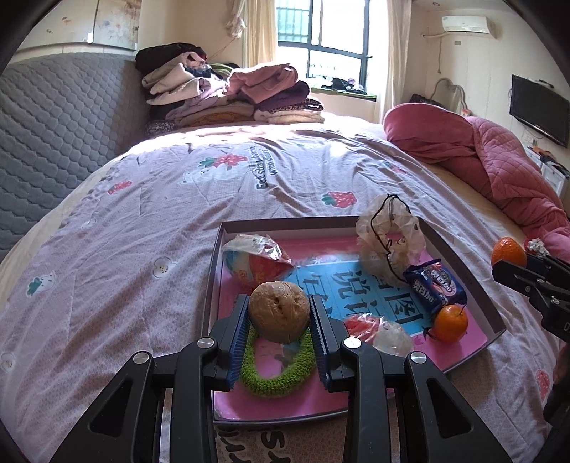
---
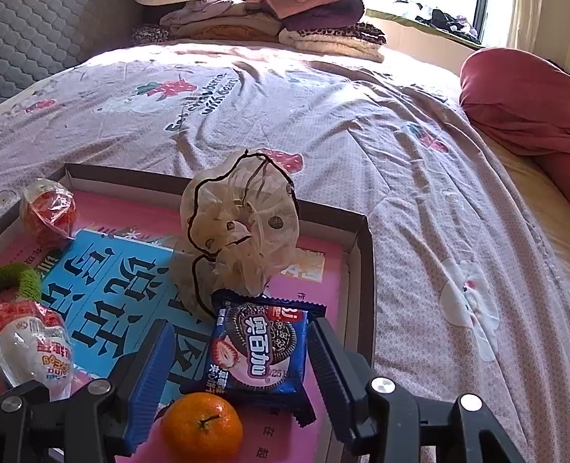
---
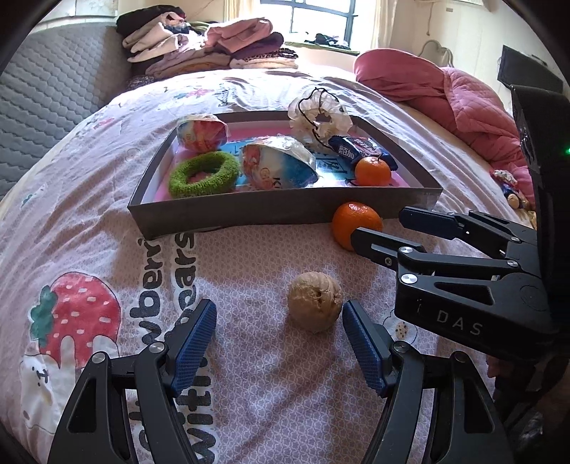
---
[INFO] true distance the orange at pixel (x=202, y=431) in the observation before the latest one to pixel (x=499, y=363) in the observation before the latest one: 22 cm
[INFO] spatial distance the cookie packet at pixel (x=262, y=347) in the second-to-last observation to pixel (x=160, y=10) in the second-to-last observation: 135 cm
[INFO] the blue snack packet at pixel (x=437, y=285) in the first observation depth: 19 cm
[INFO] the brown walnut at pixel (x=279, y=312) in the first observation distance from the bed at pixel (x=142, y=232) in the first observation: 29 cm
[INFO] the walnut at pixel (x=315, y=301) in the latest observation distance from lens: 11 cm
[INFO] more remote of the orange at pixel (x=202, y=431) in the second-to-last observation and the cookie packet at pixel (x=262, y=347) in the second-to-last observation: The cookie packet
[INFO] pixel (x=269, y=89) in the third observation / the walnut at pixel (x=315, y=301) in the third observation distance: 60 cm
